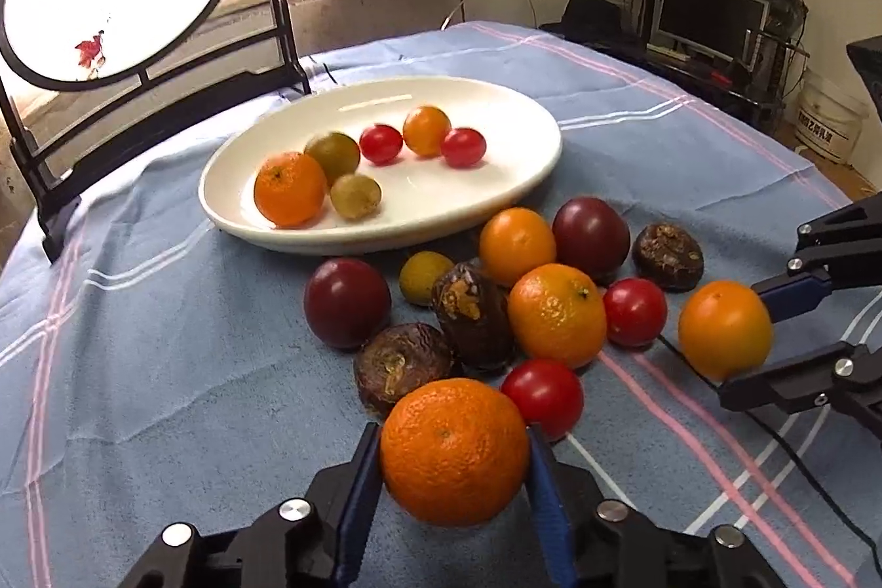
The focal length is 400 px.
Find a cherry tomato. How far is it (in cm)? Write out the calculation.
Pixel: (543, 390)
Endpoints: (513, 369), (578, 419)
Size in pixels = √((578 − 513)² + (419 − 369)²) = 82 px
Physical size ≈ 2.9 cm
Distance = focal length × physical size / size in pixels = 400 × 2.9 / 82 = 14.1 cm
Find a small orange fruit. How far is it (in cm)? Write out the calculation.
Pixel: (456, 449)
Endpoints: (380, 452), (529, 452)
Size in pixels = 529 − 380 = 149 px
Physical size ≈ 4.1 cm
Distance = focal length × physical size / size in pixels = 400 × 4.1 / 149 = 11.0 cm
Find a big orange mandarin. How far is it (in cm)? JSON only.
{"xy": [288, 183], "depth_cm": 20.2}
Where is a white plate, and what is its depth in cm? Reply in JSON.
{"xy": [430, 200], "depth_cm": 23.8}
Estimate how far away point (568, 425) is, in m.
0.135
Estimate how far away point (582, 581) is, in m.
0.063
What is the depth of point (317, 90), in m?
0.433
